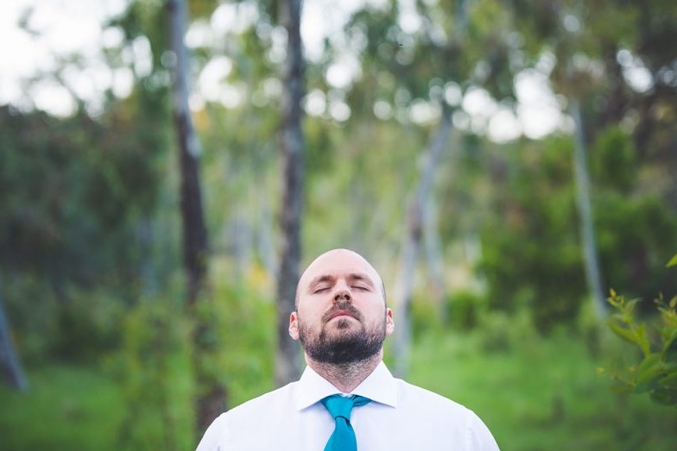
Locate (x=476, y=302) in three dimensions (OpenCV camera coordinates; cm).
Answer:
(405, 226, 1771)

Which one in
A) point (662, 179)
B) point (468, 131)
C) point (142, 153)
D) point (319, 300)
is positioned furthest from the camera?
point (662, 179)

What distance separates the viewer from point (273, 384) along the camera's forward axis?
6.92 meters

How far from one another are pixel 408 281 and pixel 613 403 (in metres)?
3.83

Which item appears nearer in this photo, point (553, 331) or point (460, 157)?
point (553, 331)

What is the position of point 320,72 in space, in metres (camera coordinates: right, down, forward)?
(-0.31, -2.68, 10.55)

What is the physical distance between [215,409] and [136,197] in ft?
13.0

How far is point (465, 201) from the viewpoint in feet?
80.1

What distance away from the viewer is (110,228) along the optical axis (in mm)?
9254

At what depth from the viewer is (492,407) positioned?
10.3 m

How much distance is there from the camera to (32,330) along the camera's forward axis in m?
16.1

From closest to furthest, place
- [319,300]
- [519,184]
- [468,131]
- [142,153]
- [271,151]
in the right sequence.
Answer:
[319,300]
[142,153]
[468,131]
[519,184]
[271,151]

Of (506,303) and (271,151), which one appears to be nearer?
(506,303)

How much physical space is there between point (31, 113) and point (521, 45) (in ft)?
30.7

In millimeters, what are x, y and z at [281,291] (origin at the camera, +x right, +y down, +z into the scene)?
(-610, 699, 6455)

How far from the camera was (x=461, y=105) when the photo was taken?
10.6 metres

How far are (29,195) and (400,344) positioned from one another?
927 centimetres

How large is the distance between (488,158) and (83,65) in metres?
13.5

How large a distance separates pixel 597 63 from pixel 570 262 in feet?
17.3

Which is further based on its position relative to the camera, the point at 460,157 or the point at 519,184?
the point at 460,157

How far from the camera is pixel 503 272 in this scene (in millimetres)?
15752

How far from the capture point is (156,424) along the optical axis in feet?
28.8

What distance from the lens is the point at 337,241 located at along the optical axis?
40916 mm
